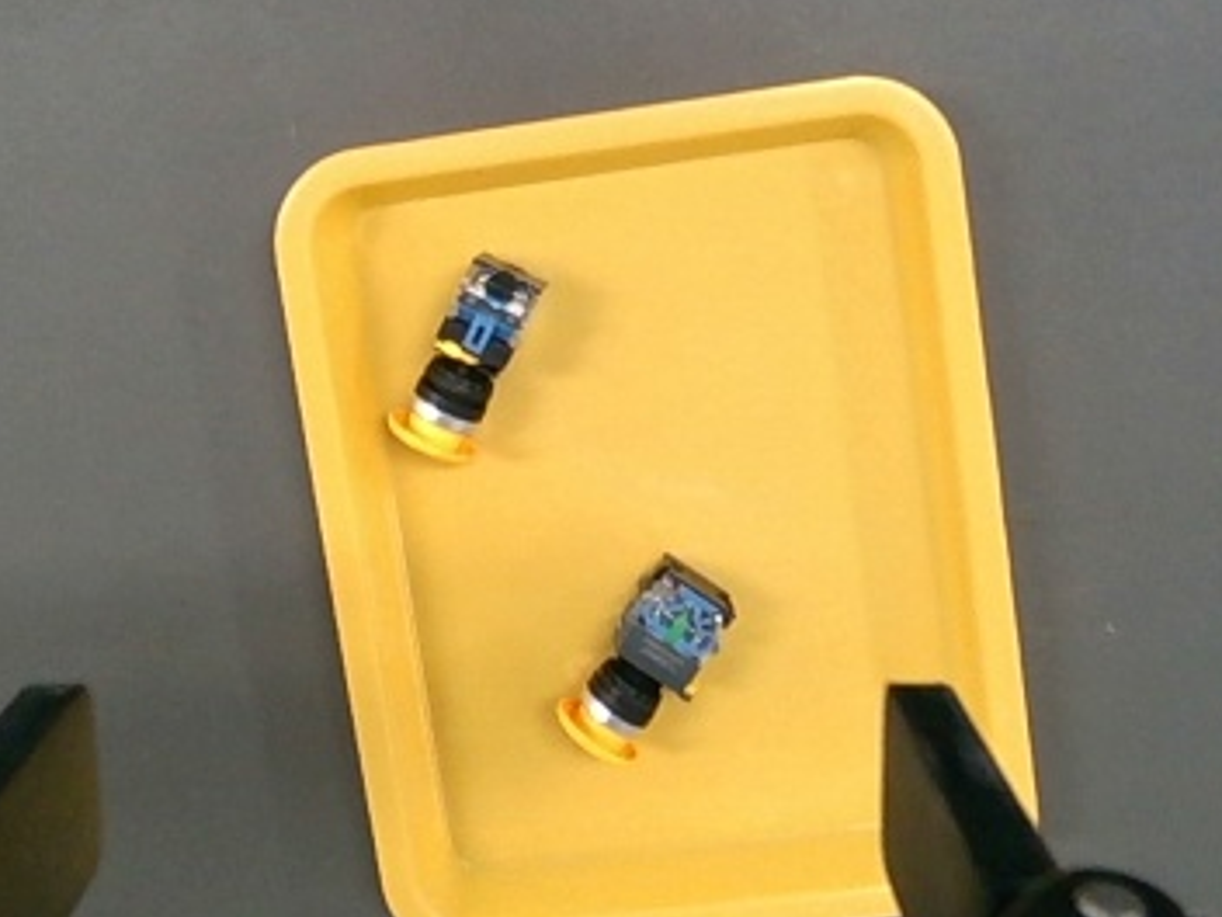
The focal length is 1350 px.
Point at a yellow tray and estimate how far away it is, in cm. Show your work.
Pixel: (744, 390)
Edges: (332, 572), (996, 479)
Apparent size = √((996 - 332)² + (572 - 479)²) = 670 px
Actual size ≈ 26.5 cm
Distance from the camera = focal length · actual size / apparent size = 1350 · 26.5 / 670 = 53.4 cm
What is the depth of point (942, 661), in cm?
55.4
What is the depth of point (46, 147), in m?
0.56
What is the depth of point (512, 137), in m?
0.53
